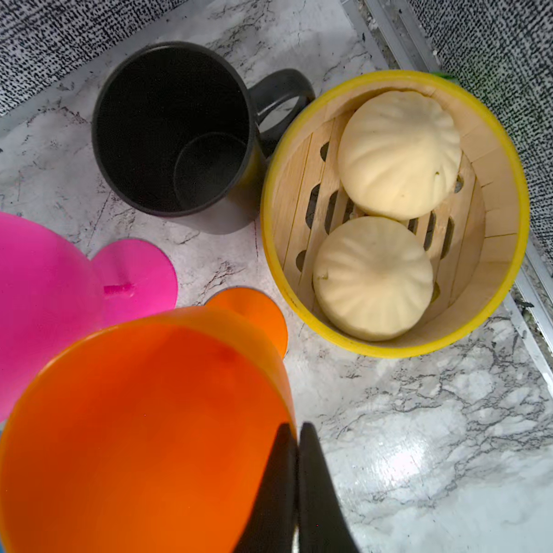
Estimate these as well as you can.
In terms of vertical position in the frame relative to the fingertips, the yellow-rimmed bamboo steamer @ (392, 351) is further up.
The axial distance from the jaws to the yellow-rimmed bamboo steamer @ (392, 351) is 84 mm.
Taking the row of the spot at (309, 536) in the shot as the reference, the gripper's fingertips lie above it.
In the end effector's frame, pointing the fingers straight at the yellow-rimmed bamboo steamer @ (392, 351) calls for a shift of 56 mm to the right and 37 mm down.
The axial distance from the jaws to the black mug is 166 mm.
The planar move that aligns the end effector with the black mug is 87 mm to the left and 73 mm up.
